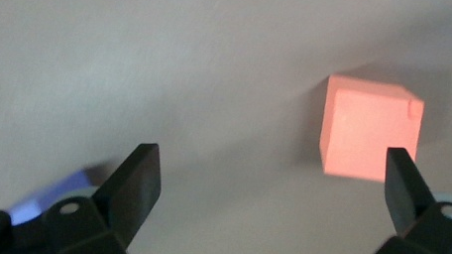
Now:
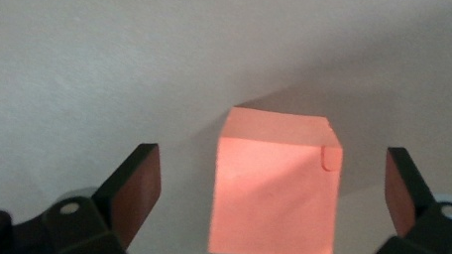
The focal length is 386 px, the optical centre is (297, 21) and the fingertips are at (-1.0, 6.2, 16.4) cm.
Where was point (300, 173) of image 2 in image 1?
[392, 119]
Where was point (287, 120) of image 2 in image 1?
[375, 85]
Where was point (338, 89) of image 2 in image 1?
[411, 64]
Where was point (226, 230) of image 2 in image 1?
[337, 156]
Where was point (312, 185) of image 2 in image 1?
[400, 128]
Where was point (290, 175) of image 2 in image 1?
[384, 120]
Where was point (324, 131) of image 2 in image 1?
[404, 93]
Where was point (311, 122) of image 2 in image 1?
[393, 87]
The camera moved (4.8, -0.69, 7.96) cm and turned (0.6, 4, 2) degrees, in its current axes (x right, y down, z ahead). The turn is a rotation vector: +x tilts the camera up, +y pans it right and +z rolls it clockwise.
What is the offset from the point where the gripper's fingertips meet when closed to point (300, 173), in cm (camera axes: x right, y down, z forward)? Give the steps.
In image 1: (392, 119)
Lens distortion: small
With the camera's turn undone = (392, 119) rotated by (-0.6, -4, -2) degrees = (367, 119)
Disparity in x = 367 - 300 = 67 px
Pixels from centre = 367 - 297 = 70 px
Depth = (focal length * move right - pixels from centre * move ahead) / disparity = (386 * 4.8 - 70 * 7.96) / 67 = (1852.8 - 557.2) / 67 = 1295.6 / 67 = 19.3 cm
Right of the camera = (x - centre x) * depth / focal length = (300 - 297) * 19.3 / 386 = 0.2 cm
Down from the camera = (y - centre y) * depth / focal length = (173 - 21) * 19.3 / 386 = 7.6 cm
From the fingertips = (right, down, depth) - fingertips = (0.2, 7.6, 19.3) - (-1.0, 6.2, 16.4) = (1.2, 1.4, 2.9) cm
If I closed now, would that point be between the fingertips? no
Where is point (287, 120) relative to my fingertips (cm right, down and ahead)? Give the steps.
In image 1: (375, 85)
Lens distortion: small
With the camera's turn undone = (375, 85) rotated by (-0.6, -4, -2) degrees = (350, 86)
Disparity in x = 350 - 287 = 63 px
Pixels from centre = 350 - 297 = 53 px
Depth = (focal length * move right - pixels from centre * move ahead) / disparity = (386 * 4.8 - 53 * 7.96) / 63 = (1852.8 - 421.88) / 63 = 1430.92 / 63 = 22.7 cm
Right of the camera = (x - centre x) * depth / focal length = (287 - 297) * 22.7 / 386 = -0.6 cm
Down from the camera = (y - centre y) * depth / focal length = (120 - 21) * 22.7 / 386 = 5.8 cm
From the fingertips = (right, down, depth) - fingertips = (-0.6, 5.8, 22.7) - (-1.0, 6.2, 16.4) = (0.4, -0.4, 6.3) cm
If I closed now, would that point be between the fingertips? no
